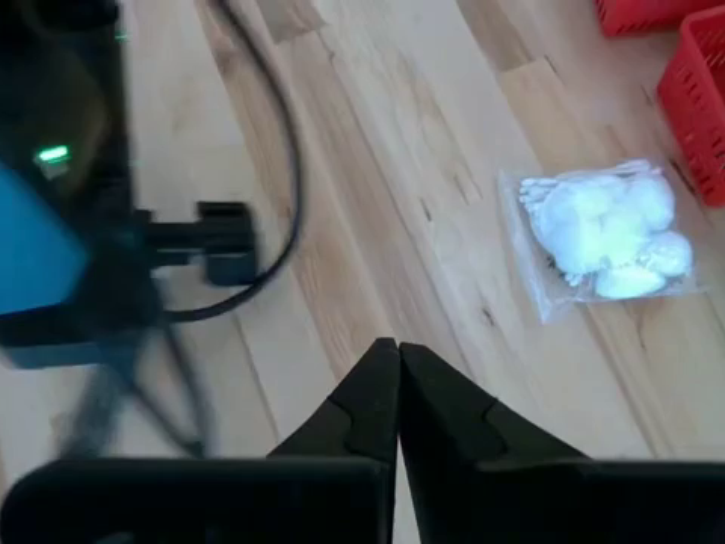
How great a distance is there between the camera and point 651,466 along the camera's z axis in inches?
1.40

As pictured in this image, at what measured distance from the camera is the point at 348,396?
0.075 m

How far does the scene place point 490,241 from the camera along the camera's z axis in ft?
1.035

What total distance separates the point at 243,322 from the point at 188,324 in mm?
36

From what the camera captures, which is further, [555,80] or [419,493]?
[555,80]

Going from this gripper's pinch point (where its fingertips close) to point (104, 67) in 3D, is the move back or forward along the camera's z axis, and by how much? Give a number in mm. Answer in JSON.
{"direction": "forward", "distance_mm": 50}

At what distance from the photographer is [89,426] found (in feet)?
0.976

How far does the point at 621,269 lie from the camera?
286mm

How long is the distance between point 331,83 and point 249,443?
0.800ft

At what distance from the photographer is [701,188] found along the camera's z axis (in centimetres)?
31.2

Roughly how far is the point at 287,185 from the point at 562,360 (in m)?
0.206

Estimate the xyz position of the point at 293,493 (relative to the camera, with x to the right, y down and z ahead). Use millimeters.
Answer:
(-5, 16, 35)

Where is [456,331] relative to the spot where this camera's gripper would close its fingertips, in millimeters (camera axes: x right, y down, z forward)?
(50, 18, 195)

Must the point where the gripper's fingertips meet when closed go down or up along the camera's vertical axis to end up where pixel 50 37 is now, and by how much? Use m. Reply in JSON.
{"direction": "up", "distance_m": 0.089}

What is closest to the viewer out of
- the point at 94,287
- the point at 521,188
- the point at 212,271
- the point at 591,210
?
the point at 94,287

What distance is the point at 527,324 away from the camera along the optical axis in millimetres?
304

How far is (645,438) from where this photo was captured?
0.947 ft

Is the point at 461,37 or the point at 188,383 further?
the point at 461,37

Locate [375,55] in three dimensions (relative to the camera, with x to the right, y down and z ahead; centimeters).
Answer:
(0.9, -15.2, 34.4)

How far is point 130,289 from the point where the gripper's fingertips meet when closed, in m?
0.135

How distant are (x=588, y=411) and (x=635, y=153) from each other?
0.170m

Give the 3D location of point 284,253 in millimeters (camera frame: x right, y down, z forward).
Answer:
(-51, -12, 317)

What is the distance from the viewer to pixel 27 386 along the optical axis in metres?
0.304

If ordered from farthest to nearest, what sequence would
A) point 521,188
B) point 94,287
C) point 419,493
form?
point 521,188 → point 94,287 → point 419,493

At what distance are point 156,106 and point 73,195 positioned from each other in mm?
242

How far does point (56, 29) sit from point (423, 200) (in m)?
0.222

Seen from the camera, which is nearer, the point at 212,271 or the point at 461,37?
the point at 212,271
